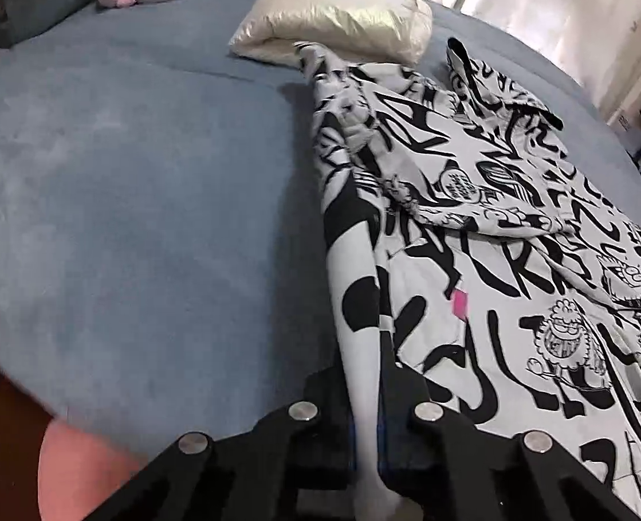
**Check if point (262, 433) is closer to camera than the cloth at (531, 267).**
yes

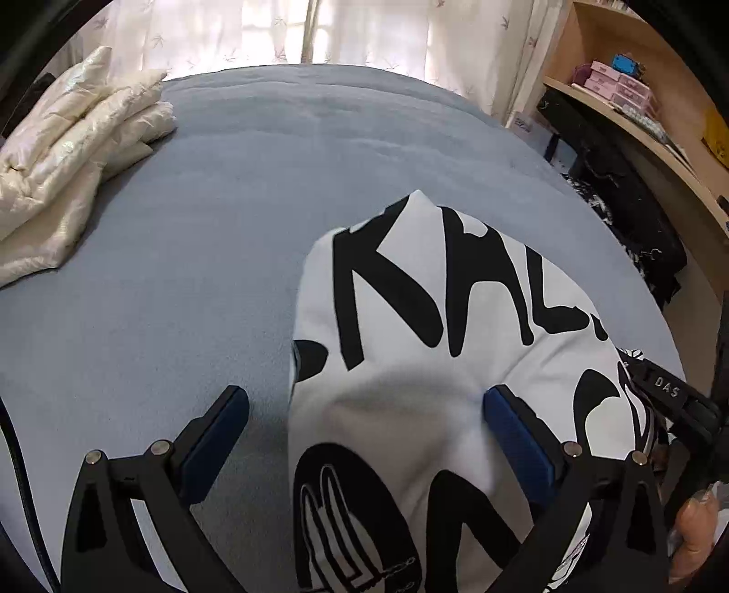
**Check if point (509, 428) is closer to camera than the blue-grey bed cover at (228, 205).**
yes

